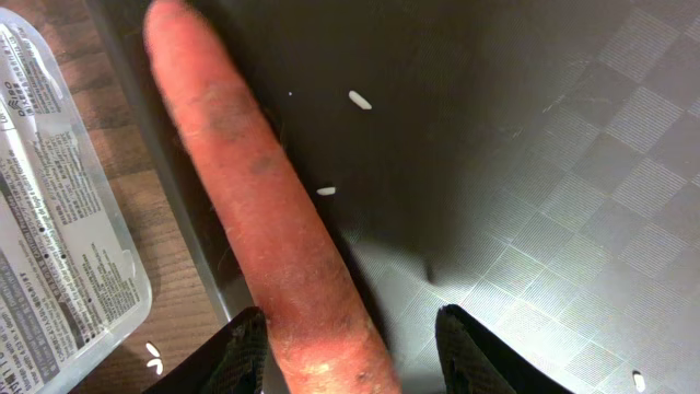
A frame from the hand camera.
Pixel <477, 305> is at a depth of 0.108 m.
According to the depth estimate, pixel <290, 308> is 0.090 m from the camera.
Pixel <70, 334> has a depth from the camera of 0.095 m.
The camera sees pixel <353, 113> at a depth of 0.097 m.
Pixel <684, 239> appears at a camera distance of 0.092 m.
